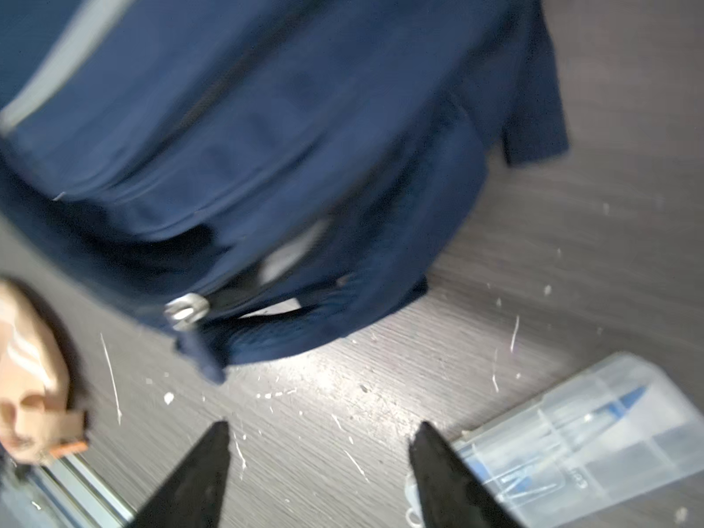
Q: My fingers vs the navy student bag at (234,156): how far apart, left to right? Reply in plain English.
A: 3 centimeters left or so.
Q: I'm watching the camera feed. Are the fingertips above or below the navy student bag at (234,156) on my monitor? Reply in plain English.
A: The fingertips appear below the navy student bag at (234,156) in the photo.
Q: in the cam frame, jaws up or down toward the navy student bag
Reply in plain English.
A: Up, in the image.
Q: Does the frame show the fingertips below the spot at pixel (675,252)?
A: Yes.
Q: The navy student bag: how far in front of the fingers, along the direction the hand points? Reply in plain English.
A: Approx. 5 centimeters.
